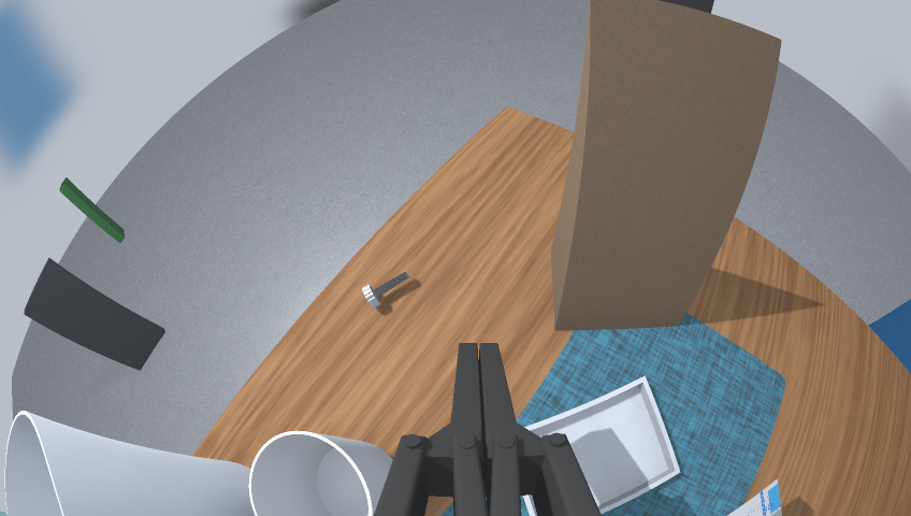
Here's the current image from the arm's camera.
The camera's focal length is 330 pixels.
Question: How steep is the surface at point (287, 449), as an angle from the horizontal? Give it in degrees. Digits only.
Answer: 86

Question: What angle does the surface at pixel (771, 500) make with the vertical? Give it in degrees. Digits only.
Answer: 90

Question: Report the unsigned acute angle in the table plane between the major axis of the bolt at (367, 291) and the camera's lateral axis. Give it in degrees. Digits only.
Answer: 31

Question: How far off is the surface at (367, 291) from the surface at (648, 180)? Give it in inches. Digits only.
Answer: 8.2

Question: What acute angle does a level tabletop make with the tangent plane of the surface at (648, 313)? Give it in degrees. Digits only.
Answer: 72

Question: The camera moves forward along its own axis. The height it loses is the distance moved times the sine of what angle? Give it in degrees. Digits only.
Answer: 60

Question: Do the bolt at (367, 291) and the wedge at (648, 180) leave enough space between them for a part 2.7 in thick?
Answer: Yep.

